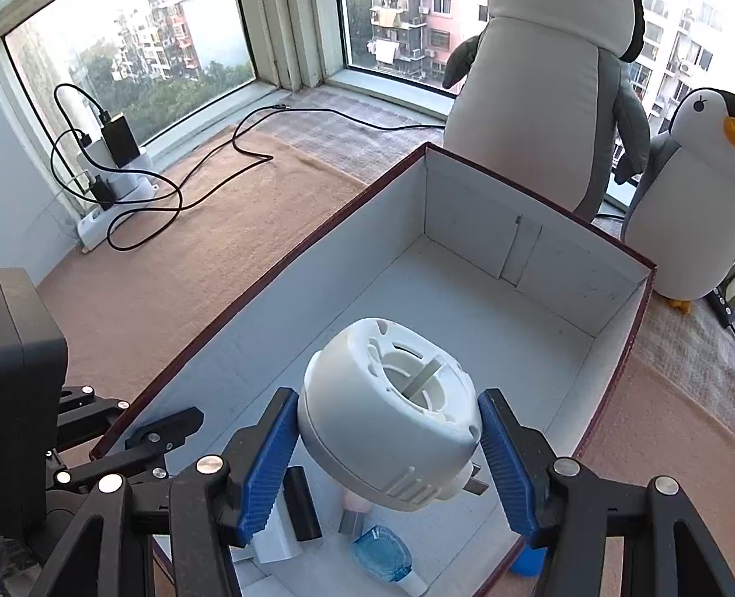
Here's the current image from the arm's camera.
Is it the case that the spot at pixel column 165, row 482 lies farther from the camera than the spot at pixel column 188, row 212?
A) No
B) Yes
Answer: A
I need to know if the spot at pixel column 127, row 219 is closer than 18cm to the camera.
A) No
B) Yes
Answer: A
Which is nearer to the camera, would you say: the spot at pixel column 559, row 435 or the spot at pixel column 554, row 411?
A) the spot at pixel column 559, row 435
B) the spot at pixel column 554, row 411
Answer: A
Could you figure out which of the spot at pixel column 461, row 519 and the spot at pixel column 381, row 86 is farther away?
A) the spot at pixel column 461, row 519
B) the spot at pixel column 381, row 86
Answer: B
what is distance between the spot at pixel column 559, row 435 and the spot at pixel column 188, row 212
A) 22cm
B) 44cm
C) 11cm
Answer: B
